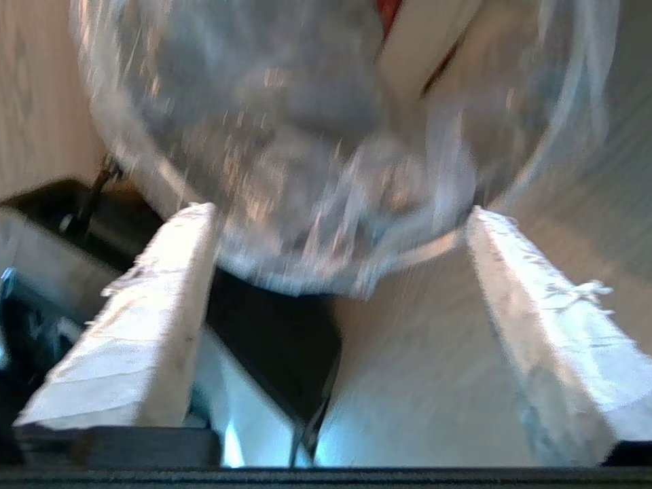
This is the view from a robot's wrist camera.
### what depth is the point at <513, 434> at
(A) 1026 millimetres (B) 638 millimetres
(B) 638 millimetres

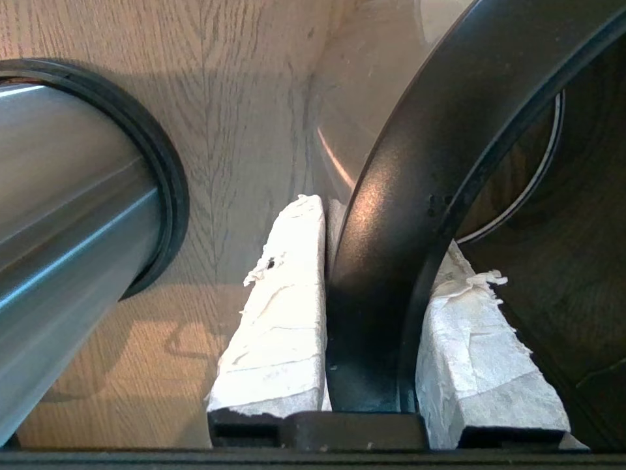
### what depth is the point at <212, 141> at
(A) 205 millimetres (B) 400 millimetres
(B) 400 millimetres

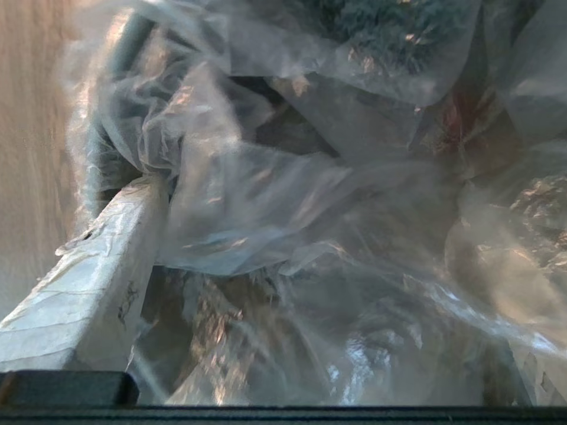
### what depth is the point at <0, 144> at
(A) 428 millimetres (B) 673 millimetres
(B) 673 millimetres

